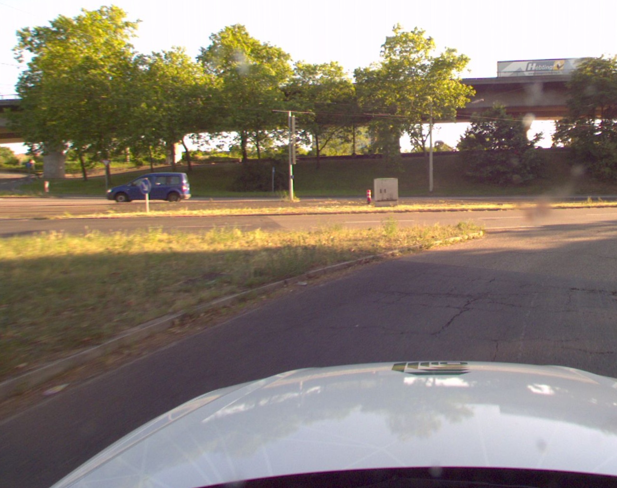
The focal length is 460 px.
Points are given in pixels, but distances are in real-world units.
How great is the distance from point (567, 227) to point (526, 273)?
8.82 m

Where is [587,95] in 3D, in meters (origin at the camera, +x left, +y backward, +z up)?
(-31.01, -44.83, 16.08)

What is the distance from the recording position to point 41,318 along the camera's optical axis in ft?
18.5

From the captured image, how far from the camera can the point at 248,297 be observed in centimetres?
665

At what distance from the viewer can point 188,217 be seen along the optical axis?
19799 millimetres

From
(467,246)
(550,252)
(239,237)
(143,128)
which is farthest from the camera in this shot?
(143,128)

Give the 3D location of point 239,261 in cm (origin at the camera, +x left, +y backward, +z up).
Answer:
(108, -872, -27)

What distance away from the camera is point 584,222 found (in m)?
16.1

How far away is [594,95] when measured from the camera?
1737 inches

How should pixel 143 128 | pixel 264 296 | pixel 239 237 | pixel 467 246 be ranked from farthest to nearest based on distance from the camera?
pixel 143 128 > pixel 239 237 > pixel 467 246 > pixel 264 296

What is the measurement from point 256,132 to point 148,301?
51.3 m

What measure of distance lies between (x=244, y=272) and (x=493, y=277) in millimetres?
3982

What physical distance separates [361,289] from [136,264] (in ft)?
11.9

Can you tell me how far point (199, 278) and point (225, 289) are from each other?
485 mm

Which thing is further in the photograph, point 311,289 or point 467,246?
point 467,246

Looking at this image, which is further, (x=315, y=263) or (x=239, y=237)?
(x=239, y=237)

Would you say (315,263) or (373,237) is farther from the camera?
(373,237)

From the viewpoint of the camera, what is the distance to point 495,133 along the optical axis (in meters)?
47.8

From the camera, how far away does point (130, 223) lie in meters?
17.9

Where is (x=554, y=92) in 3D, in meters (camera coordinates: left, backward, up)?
(-34.02, -56.95, 20.51)

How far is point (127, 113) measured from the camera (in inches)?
1730

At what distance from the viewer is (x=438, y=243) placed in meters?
11.3

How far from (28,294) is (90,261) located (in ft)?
6.73
